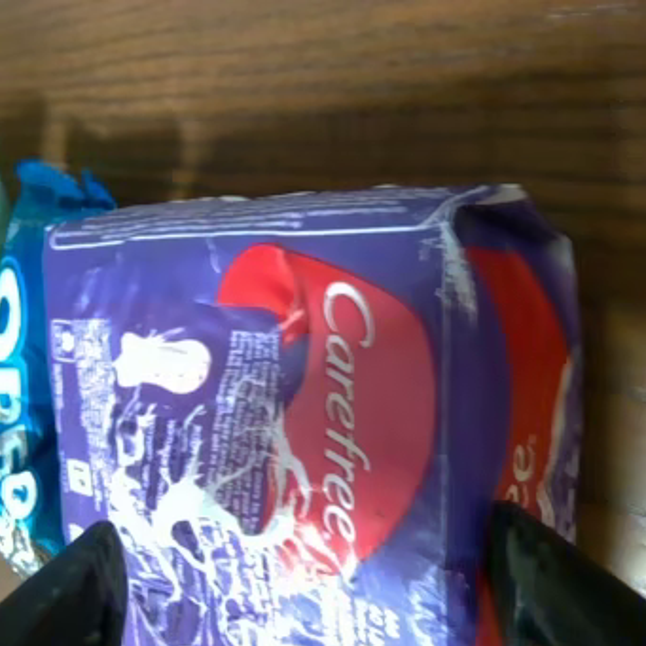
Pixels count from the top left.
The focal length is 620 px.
Please report the left/right offset of the purple packet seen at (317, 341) from the gripper. Answer in centimetres.
0.5 centimetres right.

Which way in the onboard image, up or down, gets the tool pointing at the purple packet?
Up.

What is the remaining forward travel for the fingers to reach the purple packet (centimetres)?
1.5 centimetres.

